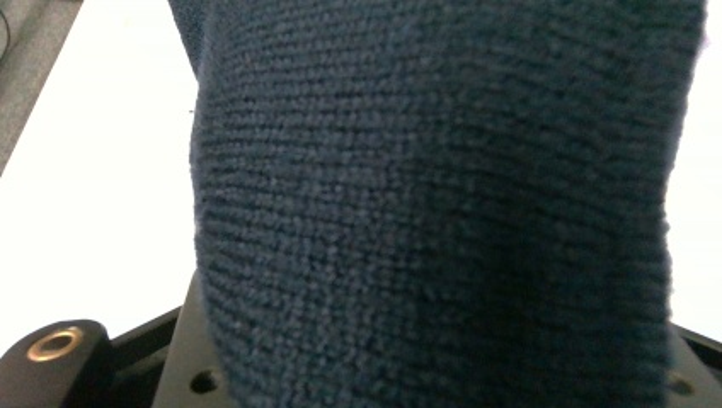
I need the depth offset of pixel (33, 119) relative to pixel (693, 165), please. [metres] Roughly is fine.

0.11 meters

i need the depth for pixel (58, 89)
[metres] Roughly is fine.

0.31 meters

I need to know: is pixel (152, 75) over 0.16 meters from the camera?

yep

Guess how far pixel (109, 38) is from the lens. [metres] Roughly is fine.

0.31 meters

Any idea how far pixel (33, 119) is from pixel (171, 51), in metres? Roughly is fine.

0.13 meters

